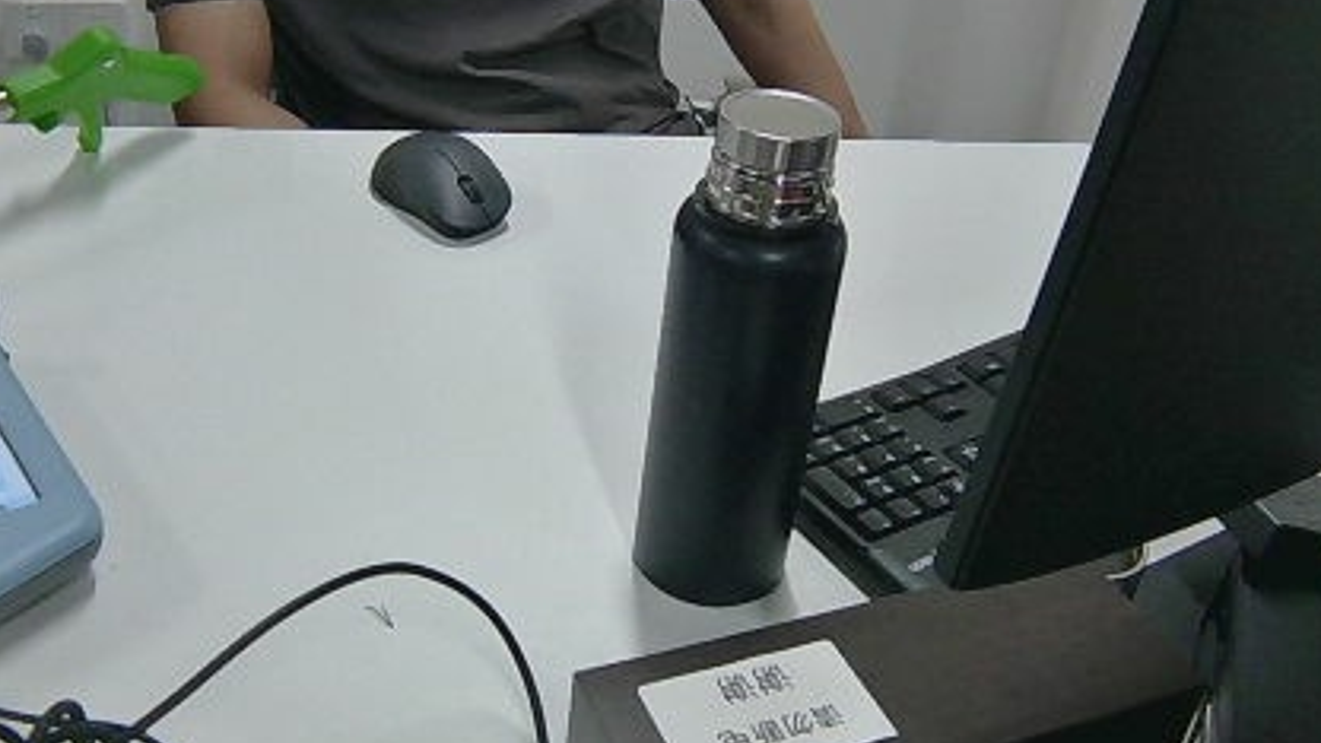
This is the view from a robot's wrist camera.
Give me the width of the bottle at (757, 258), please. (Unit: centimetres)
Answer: Around 6.7 centimetres.
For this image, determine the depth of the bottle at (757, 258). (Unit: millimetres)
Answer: Around 561 millimetres.
